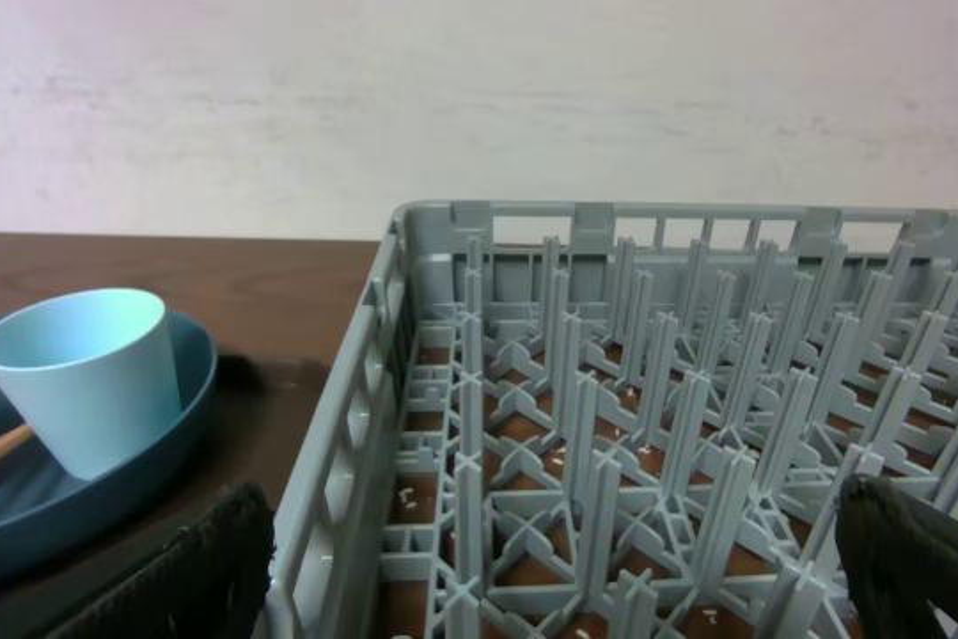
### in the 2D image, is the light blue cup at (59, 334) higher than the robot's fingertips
Yes.

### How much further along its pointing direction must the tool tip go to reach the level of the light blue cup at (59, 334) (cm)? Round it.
Approximately 20 centimetres.

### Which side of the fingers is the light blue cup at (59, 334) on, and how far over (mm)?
255 millimetres to the left.

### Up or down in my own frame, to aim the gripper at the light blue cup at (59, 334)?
Down.

